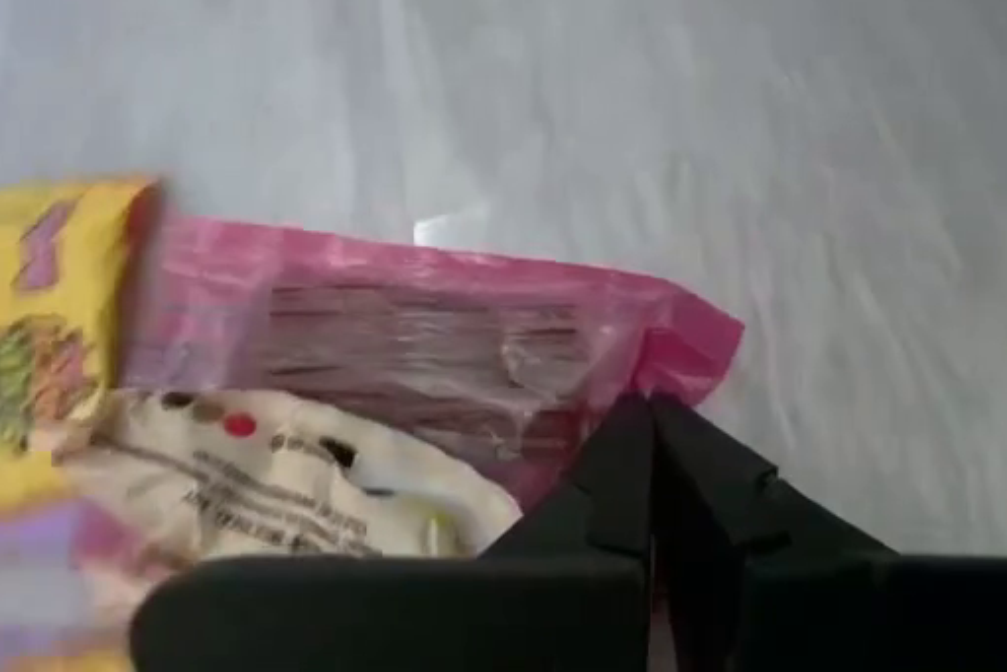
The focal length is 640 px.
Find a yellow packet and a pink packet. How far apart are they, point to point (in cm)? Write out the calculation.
Yellow packet: at (36, 328), depth: about 11.3 cm
Pink packet: at (420, 347), depth: about 11.5 cm
Offset across the image: about 6.8 cm
Depth offset = 11.5 - 11.3 = 0.2 cm
Total distance = sqrt(offset across the image^2 + depth offset^2) = sqrt(6.8^2 + 0.2^2) = 6.8 cm
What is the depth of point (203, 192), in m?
0.13
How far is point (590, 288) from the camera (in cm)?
11.9
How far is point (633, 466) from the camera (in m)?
0.08
